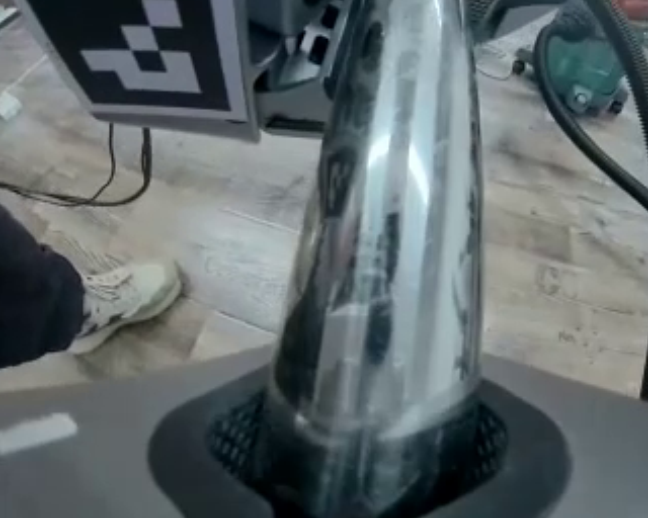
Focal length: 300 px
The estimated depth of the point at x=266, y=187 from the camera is 26in.
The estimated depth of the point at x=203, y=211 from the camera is 26in.
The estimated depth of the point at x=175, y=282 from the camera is 22in.
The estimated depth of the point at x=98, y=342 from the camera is 21in.
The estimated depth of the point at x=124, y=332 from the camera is 22in.
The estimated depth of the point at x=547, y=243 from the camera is 22in.
